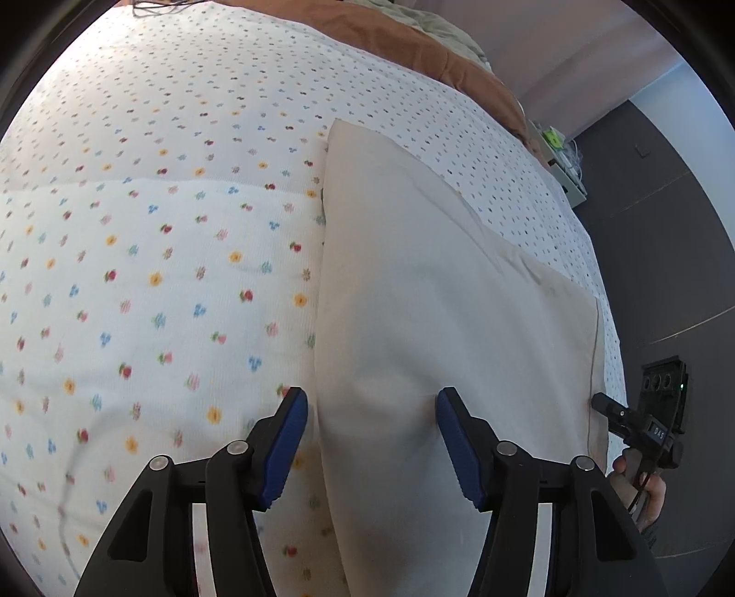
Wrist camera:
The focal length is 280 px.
farther from viewpoint the spot at (221, 254) vs the spot at (239, 482):
the spot at (221, 254)
3D dist the spot at (160, 160) to the spot at (348, 320):
7.1 inches
the spot at (348, 320)-the spot at (596, 232) closer to camera:
the spot at (348, 320)
